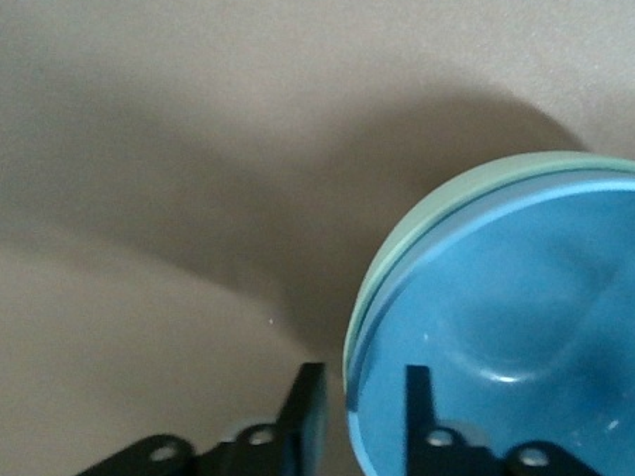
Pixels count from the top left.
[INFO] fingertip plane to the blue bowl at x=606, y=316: 4 centimeters
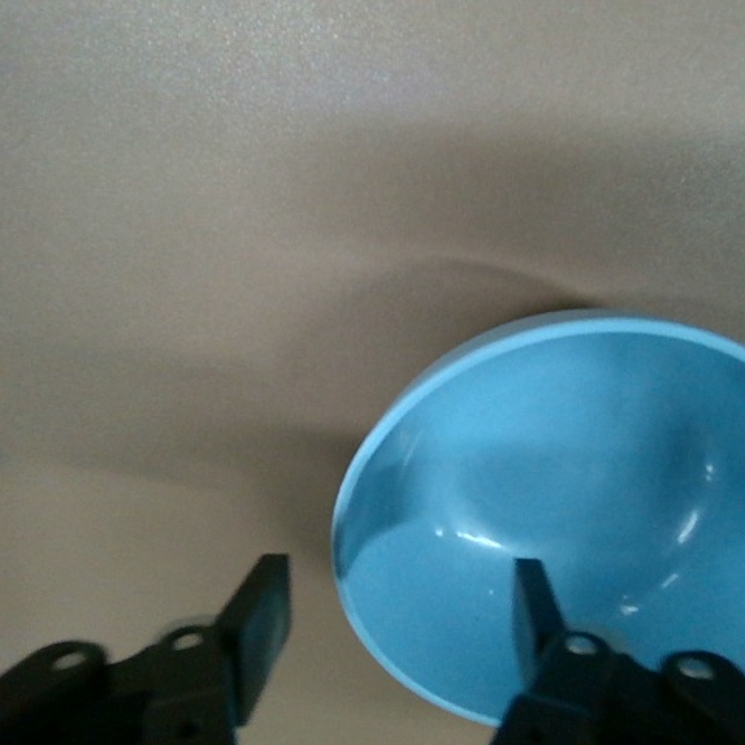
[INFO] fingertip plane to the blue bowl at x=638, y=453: 4 centimeters
